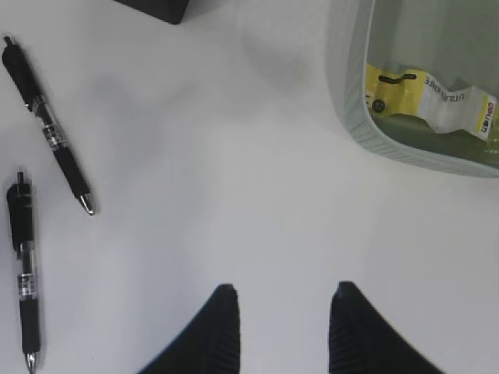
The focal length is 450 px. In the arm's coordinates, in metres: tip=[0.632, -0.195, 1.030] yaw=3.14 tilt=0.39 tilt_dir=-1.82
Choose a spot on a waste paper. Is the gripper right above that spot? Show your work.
Waste paper: pixel (430, 94)
Where the gripper would land: (246, 219)
Offset right in the image ≈ 0.147 m
Offset up in the image ≈ 0.098 m
Image right, in the arm's axes = (cos(yaw), sin(yaw)) = (cos(3.14), sin(3.14)) = (-1.000, 0.002)
Image up, in the arm's axes = (-sin(yaw), cos(yaw)) = (-0.002, -1.000)
Move = offset right × image right + offset up × image up = 0.147 × (-1.000, 0.002) + 0.098 × (-0.002, -1.000) = (-0.147, -0.098) m
Target = tip + move = (0.632, -0.195) + (-0.147, -0.098) = (0.485, -0.293) m
Length of the move = √((-0.147)² + (-0.098)²) = 0.177 m
Lined up (within 0.02 m)? 0.177 ≥ 0.02, so no
